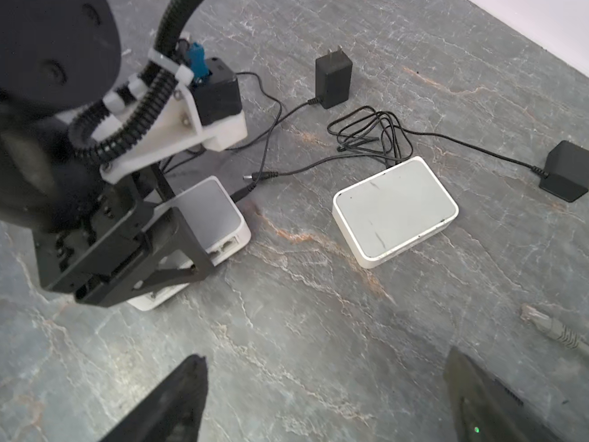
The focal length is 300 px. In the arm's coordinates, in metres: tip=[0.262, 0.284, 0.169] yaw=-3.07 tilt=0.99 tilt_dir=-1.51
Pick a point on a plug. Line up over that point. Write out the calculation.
Plug: at (334, 65)
Where the gripper would land: (319, 380)
Offset right in the picture: about 0.016 m
Offset up in the picture: about 0.275 m
Picture right, in the arm's axes = (cos(yaw), sin(yaw)) = (cos(-3.07), sin(-3.07)) = (-0.997, -0.072)
Picture up, in the arm's axes = (-sin(yaw), cos(yaw)) = (0.072, -0.997)
Move = offset right * picture right + offset up * picture up = 0.016 * (-0.997, -0.072) + 0.275 * (0.072, -0.997) = (0.004, -0.275) m
New position = tip + move = (0.262, 0.284) + (0.004, -0.275) = (0.266, 0.009) m
Length of the move = sqrt(0.004^2 + (-0.275)^2) = 0.275 m
Lined up to begin with (within 0.02 m)? 0.275 >= 0.02, so no
